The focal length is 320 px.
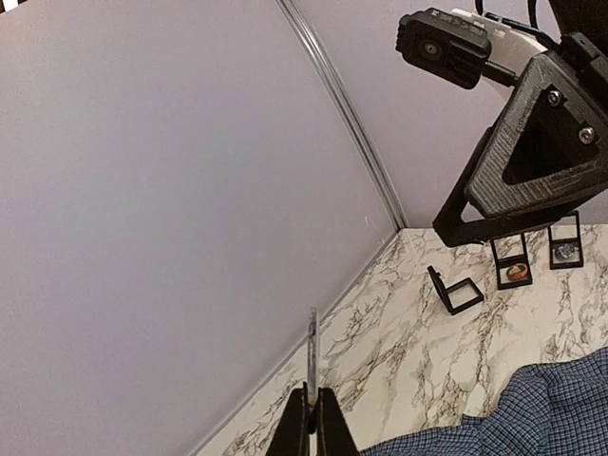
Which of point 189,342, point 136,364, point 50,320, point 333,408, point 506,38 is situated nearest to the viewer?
point 333,408

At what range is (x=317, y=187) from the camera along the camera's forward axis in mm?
770

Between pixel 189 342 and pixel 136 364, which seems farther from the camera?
pixel 189 342

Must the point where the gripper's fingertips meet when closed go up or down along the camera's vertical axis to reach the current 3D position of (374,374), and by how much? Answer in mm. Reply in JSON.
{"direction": "down", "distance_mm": 194}

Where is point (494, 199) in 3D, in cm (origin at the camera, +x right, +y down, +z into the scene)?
(6.7, -1.3, 10.3)

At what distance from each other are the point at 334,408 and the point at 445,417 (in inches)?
16.29

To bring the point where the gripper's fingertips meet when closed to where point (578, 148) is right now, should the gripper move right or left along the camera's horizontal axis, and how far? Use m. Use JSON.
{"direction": "right", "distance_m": 0.115}

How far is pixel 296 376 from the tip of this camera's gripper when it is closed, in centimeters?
56.9

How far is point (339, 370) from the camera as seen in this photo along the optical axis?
57.0cm

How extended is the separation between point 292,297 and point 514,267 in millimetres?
479

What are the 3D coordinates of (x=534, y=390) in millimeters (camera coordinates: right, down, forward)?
(281, 197, 302)

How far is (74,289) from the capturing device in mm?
441

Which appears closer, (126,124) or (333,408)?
(333,408)

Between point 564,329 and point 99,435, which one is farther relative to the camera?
point 99,435

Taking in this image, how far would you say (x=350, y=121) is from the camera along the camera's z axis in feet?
2.72

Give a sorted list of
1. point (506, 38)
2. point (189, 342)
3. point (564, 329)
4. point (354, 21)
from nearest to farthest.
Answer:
point (506, 38), point (564, 329), point (189, 342), point (354, 21)

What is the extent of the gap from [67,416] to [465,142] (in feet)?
3.29

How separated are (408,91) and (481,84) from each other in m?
0.18

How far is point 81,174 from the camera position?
17.76 inches

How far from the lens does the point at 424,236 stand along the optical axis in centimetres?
82.1

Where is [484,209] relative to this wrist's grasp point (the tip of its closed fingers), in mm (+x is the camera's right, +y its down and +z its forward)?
(62, -62, 11)

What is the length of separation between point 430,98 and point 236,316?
2.112 ft

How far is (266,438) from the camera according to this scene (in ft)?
1.62

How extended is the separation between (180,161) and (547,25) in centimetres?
74.2

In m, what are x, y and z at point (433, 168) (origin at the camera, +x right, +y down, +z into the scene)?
(0.314, -0.167, 0.767)

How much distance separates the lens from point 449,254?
0.70 m

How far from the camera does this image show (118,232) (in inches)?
19.46
